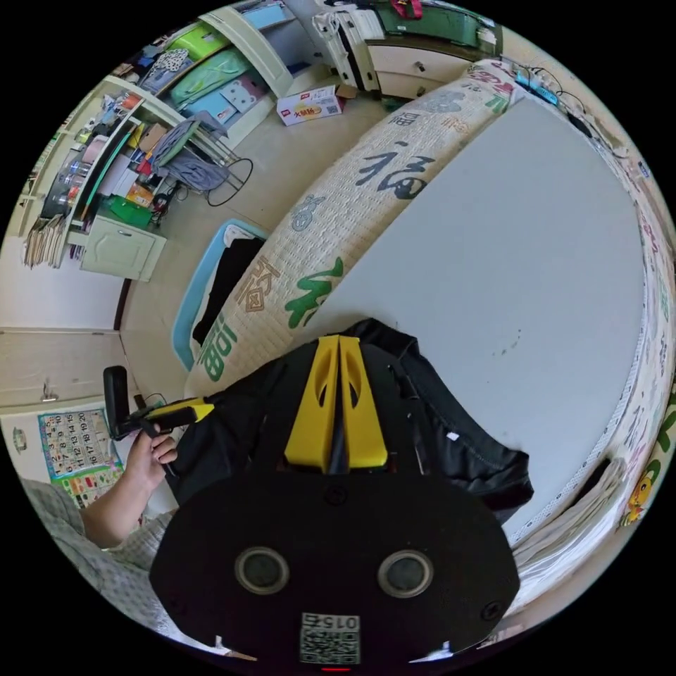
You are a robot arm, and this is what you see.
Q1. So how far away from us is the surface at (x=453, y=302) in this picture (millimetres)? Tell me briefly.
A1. Close to 172 mm.

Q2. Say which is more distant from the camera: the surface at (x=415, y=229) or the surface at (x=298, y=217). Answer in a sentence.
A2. The surface at (x=298, y=217) is the more distant one.

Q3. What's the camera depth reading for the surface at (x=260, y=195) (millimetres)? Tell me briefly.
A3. Approximately 787 mm.

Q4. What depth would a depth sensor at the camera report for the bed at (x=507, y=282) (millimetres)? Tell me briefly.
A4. Estimated at 154 mm.

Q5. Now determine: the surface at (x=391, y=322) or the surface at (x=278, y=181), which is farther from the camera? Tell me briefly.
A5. Probably the surface at (x=278, y=181).

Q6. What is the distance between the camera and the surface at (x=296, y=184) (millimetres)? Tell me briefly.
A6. Roughly 738 mm.

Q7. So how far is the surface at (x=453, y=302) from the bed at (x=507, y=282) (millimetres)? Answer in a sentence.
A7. It's about 67 mm.

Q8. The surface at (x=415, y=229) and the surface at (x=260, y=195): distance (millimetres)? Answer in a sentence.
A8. I'd say 1009 mm.

